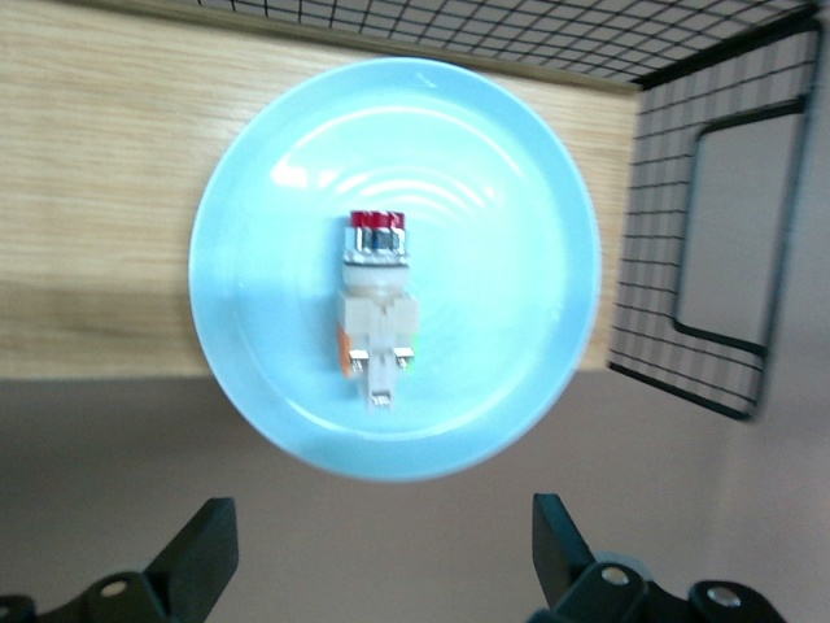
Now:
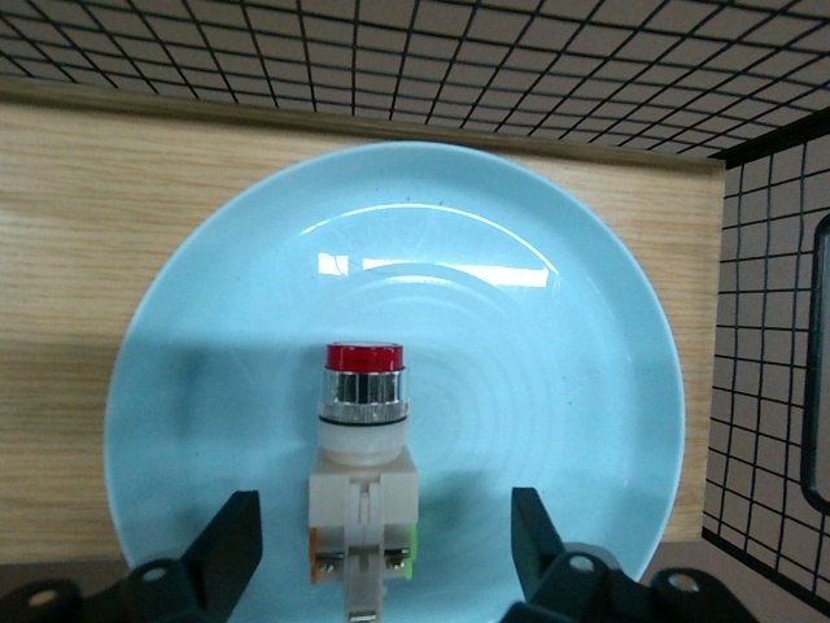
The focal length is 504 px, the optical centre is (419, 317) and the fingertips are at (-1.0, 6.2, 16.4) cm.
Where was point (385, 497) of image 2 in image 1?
[396, 315]
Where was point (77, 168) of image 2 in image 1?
[140, 65]
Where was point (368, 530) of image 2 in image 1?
[386, 337]
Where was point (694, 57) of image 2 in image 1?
[616, 6]
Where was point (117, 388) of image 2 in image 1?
[196, 244]
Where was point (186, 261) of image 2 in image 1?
[241, 148]
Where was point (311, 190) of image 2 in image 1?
[332, 93]
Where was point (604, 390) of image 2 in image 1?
[545, 256]
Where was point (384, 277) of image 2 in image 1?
[385, 165]
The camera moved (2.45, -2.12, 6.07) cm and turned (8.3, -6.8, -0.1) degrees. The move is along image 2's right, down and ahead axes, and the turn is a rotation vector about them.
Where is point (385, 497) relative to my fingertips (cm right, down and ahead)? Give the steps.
Same point in image 1: (396, 315)
Lens distortion: small
Without the rotation = (396, 315) rotated by (-8.3, 6.8, 0.1) degrees = (456, 389)
Shift in y = 389 - 497 = -108 px
Pixels from centre = 389 - 317 = 72 px
Depth = (focal length · move down - pixels from centre · move ahead) / shift = (504 · (-2.12) - 72 · 6.07) / (-108) = (-1068.48 - 437.04) / (-108) = -1505.52 / (-108) = 13.9 cm
Right of the camera = (x - centre x) · depth / focal length = (385 - 419) · 13.9 / 504 = -0.9 cm
Down from the camera = (y - centre y) · depth / focal length = (497 - 317) · 13.9 / 504 = 5.0 cm
Offset = (right, down, depth) - fingertips = (-0.9, 5.0, 13.9) - (-1.0, 6.2, 16.4) = (0.1, -1.2, -2.5) cm
If I closed now, would that point be between the fingertips? maybe
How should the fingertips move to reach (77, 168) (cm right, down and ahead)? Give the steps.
Same point in image 1: (140, 65)
Lens distortion: small
Without the rotation = (140, 65) rotated by (-8.3, 6.8, 0.1) degrees = (227, 161)
Shift in x = 227 - 77 = 150 px
Pixels from centre = 227 - 419 = -192 px
Depth = (focal length · move right - pixels from centre · move ahead) / shift = (504 · 2.45 - (-192) · 6.07) / 150 = (1234.8 - (-1165.44)) / 150 = 2400.24 / 150 = 16.0 cm
Right of the camera ≈ -11.0 cm
Down from the camera ≈ -4.8 cm
Offset = (right, down, depth) - fingertips = (-11.0, -4.8, 16.0) - (-1.0, 6.2, 16.4) = (-10.0, -11.0, -0.4) cm
If I closed now, would that point be between the fingertips? no
